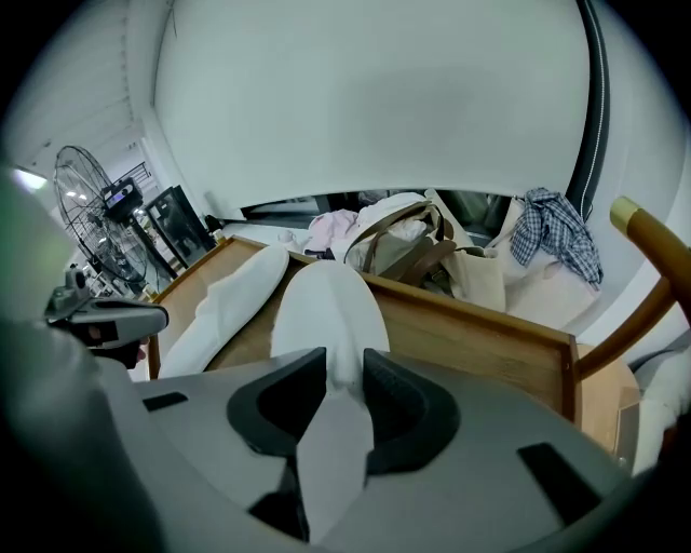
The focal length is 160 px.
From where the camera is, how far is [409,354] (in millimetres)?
123

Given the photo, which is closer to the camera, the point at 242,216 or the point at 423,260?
the point at 423,260

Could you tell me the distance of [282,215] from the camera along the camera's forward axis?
1125mm

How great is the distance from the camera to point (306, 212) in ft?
3.416

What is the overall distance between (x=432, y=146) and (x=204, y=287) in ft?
2.086

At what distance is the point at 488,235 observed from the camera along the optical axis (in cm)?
51.3

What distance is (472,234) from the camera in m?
0.535

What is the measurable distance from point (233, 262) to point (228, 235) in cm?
149.4

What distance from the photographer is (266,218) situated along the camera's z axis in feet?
3.890

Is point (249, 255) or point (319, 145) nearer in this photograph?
point (249, 255)

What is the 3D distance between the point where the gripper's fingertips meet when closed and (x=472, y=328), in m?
0.119

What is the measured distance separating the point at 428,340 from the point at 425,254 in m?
0.204

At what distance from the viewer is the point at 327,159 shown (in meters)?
0.504

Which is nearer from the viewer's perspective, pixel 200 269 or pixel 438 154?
pixel 200 269

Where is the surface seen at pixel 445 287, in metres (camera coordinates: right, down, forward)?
(0.285, 0.039, 0.432)

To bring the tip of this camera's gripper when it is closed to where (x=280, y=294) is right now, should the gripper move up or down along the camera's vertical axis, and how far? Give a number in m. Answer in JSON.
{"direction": "up", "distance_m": 0.027}

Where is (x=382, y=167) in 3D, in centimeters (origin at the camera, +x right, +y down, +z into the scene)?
(11.1, -33.6, 45.4)

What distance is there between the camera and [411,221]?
0.394 meters

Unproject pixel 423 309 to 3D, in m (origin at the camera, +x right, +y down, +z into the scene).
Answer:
(0.074, 0.034, 0.147)

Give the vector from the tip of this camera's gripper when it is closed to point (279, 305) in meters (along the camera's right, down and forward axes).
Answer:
(-0.078, -0.015, 0.085)

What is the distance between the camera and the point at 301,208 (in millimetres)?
1064

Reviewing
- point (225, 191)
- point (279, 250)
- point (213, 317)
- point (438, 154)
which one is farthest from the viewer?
point (225, 191)

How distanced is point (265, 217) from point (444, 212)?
1.267m

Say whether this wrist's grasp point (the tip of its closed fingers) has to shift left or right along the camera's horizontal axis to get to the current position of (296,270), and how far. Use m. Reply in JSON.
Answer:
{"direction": "left", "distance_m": 0.066}

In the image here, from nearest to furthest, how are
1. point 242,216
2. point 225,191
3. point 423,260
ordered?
point 423,260 < point 225,191 < point 242,216

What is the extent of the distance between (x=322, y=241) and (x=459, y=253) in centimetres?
51.6

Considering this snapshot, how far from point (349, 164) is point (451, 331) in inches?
22.12
